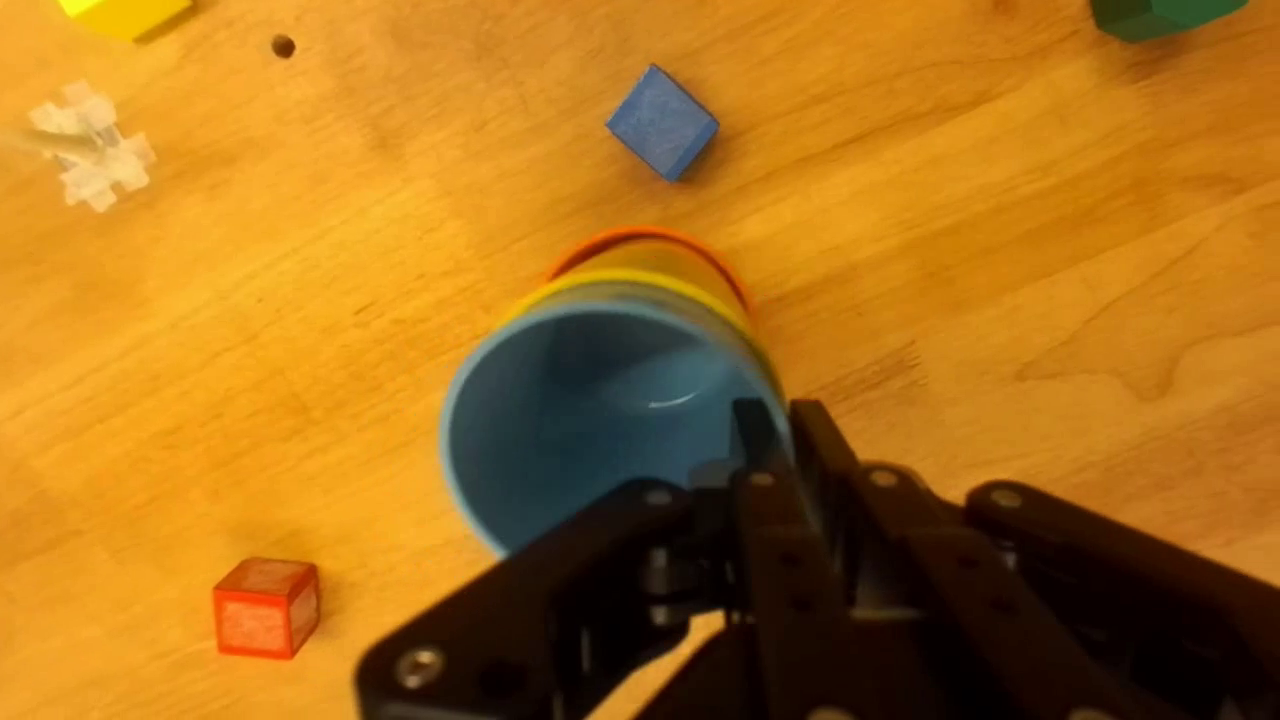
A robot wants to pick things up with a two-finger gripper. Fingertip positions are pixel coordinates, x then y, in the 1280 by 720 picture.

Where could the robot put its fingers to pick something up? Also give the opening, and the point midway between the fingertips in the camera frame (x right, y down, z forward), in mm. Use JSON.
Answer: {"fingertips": [[276, 537], [313, 657]], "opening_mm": 69, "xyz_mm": [-173, 117, 366]}

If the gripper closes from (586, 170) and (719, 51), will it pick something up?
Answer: Yes

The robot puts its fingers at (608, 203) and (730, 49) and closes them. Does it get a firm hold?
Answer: Yes

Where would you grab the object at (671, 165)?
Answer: [[610, 79], [717, 172]]

